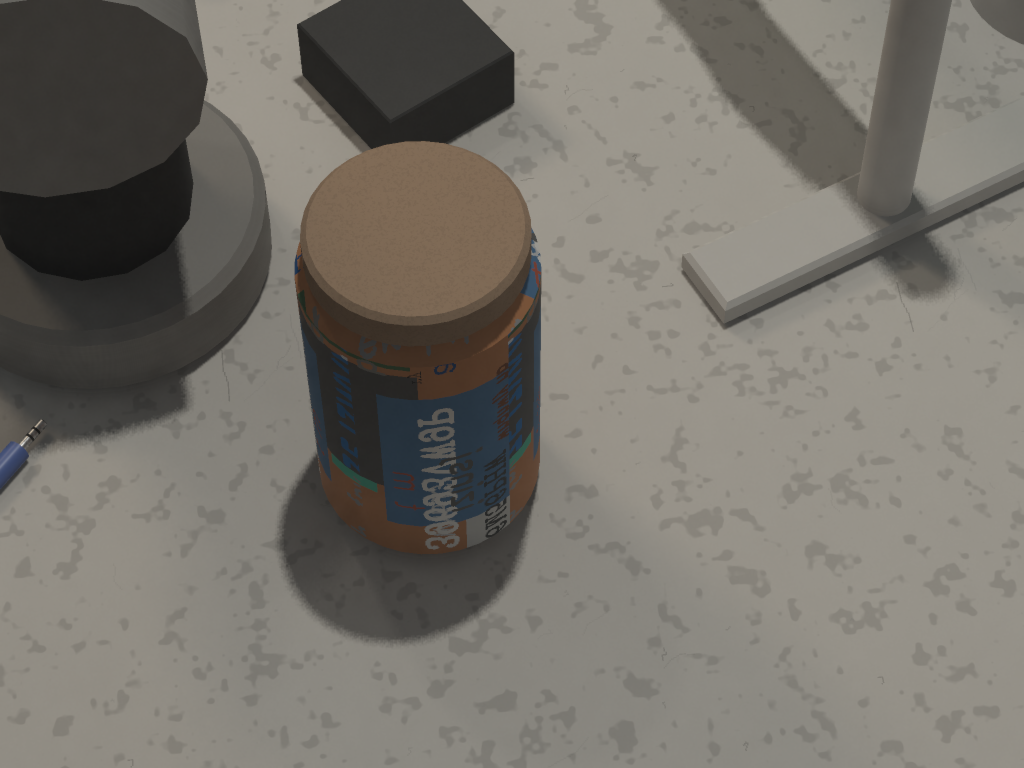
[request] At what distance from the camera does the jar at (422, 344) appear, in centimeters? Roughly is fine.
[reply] 77 cm
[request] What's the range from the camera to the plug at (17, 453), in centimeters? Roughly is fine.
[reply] 89 cm
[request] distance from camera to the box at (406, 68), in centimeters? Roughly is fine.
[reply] 96 cm
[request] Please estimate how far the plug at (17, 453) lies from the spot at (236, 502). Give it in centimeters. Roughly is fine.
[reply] 8 cm
